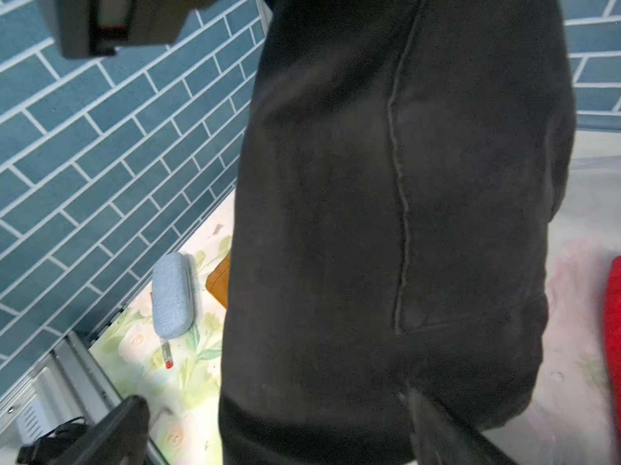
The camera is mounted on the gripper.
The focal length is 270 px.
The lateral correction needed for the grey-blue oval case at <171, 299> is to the left.
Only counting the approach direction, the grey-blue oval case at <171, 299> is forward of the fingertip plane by 11.5 inches.
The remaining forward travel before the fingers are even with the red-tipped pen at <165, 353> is 9.5 inches.
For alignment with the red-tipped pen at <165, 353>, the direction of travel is left.
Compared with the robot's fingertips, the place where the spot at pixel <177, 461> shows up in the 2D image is lower.
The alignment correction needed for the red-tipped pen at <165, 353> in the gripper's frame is 6.5 inches left and 9.2 inches down.
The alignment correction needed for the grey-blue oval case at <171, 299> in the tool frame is 6.4 inches left and 6.9 inches down.
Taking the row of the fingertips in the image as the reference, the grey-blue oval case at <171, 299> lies above it.
